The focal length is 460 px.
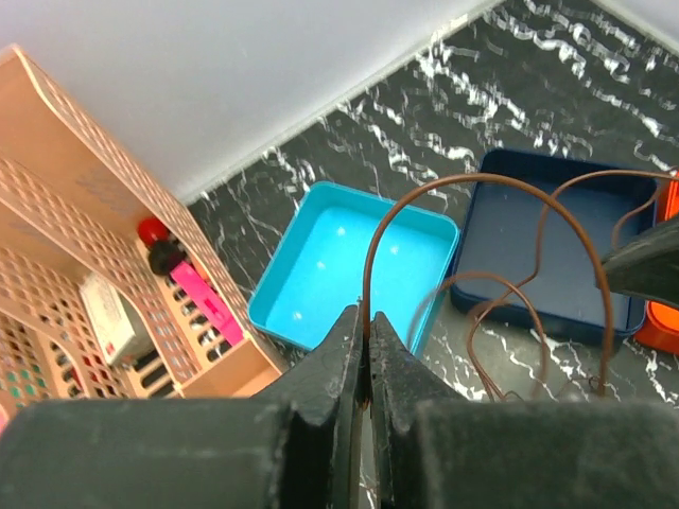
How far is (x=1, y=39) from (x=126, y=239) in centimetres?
24.9

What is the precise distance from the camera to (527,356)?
0.463 m

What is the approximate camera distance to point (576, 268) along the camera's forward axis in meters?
0.486

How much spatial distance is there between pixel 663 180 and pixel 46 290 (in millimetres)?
672

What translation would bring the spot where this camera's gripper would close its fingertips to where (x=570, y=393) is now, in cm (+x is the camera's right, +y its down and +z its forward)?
(22.2, 12.0, 29.0)

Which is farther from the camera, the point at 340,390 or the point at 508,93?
the point at 508,93

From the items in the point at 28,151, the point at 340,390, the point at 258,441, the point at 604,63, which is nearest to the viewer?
the point at 258,441

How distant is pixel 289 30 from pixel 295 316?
1.139 ft

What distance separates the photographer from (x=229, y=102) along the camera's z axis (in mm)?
595

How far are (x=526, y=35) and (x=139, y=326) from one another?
64.1cm

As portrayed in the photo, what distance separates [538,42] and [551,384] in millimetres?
473

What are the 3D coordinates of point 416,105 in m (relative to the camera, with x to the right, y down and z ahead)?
(0.107, -0.206, 0.630)

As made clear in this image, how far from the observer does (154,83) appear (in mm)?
529

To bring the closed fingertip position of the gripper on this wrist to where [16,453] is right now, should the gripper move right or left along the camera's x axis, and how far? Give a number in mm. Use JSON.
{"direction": "left", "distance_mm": 31}

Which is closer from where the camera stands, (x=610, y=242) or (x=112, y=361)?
(x=610, y=242)

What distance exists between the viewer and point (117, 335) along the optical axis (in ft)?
1.736

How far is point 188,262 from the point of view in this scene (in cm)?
59.1

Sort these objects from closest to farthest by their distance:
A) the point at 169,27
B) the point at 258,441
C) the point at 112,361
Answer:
the point at 258,441
the point at 169,27
the point at 112,361

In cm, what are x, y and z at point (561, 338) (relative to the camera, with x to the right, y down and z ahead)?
(23.3, 8.8, 46.2)

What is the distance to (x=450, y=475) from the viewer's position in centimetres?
3.1

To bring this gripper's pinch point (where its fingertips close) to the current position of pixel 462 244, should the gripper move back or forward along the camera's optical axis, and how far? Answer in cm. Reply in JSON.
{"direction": "forward", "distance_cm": 35.7}

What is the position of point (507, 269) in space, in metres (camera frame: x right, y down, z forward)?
(0.190, 0.017, 0.504)

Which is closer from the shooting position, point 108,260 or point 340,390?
point 340,390

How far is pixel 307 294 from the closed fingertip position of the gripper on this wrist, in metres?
0.402

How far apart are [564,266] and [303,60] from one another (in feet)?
1.363

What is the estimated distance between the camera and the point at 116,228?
0.591 m

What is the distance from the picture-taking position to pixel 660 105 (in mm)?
545
